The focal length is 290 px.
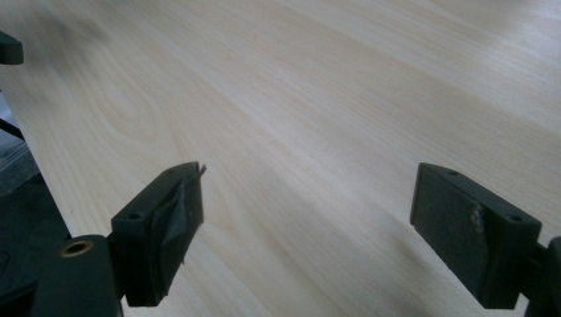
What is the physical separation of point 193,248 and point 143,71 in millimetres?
132

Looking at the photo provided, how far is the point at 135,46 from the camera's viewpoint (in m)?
0.21

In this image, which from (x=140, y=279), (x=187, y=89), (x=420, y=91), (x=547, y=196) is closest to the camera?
(x=140, y=279)

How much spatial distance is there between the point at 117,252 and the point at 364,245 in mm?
94

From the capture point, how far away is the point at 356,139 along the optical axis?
14.5 cm

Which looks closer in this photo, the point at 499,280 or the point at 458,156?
the point at 499,280

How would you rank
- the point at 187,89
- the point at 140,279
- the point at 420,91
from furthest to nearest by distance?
the point at 187,89, the point at 420,91, the point at 140,279

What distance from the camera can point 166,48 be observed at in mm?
206

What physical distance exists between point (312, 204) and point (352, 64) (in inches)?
3.47

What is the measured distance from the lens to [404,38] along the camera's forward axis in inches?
6.70

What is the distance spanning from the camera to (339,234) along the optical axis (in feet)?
0.41

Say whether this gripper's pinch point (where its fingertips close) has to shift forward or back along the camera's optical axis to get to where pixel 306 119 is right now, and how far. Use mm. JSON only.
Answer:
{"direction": "forward", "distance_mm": 43}

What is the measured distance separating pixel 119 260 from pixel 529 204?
0.15 metres

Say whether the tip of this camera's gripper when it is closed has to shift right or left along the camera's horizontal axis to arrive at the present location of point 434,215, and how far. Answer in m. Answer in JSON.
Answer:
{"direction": "right", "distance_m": 0.036}

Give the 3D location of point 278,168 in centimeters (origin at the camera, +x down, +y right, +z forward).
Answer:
(0.5, -0.1, 14.5)

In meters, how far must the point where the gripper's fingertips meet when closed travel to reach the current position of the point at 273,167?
0.04

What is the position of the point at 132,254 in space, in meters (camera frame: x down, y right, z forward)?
(0.021, -0.032, 0.062)

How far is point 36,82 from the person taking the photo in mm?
213

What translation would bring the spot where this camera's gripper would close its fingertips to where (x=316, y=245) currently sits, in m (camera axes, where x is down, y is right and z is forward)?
(0.031, 0.007, 0.012)

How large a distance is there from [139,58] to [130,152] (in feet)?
0.26

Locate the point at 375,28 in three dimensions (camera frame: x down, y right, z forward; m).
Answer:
(-0.081, 0.059, 0.178)

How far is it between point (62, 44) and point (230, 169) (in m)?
0.20

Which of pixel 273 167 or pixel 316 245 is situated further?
pixel 273 167

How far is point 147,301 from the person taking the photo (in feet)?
0.22

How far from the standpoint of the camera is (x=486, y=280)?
6.7 centimetres

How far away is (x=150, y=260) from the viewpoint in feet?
0.20
